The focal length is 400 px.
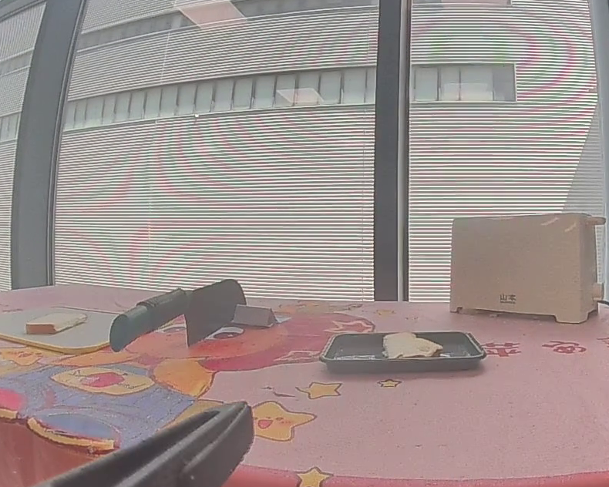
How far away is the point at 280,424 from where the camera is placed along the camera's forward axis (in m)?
0.269

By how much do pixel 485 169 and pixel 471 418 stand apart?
889 mm

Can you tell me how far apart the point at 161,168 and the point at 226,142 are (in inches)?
10.60

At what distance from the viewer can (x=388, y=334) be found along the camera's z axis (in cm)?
44.5

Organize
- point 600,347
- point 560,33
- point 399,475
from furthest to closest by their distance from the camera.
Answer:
point 560,33, point 600,347, point 399,475

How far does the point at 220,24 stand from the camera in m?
1.321

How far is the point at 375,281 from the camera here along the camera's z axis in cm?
104.7

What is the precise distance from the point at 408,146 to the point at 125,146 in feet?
3.387

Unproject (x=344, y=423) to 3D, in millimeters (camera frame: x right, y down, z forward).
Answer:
(22, 122, 265)

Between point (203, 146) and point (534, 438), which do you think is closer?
point (534, 438)

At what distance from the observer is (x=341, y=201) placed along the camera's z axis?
1.160 meters

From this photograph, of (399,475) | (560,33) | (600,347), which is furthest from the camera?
(560,33)

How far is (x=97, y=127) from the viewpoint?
1543mm

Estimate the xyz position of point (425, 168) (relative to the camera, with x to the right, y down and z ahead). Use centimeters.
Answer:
(32.2, -20.5, 104.9)

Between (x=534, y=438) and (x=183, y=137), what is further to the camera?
(x=183, y=137)

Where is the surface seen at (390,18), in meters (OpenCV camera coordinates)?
(0.210, -0.638, 1.027)

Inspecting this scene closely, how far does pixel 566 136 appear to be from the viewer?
2.954 feet

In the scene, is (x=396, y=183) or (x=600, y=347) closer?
(x=600, y=347)

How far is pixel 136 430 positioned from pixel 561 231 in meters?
0.535

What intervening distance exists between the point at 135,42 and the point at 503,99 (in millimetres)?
1361

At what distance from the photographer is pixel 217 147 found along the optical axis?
131.7cm

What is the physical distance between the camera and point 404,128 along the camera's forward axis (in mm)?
1041

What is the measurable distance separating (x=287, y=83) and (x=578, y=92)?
0.870 metres
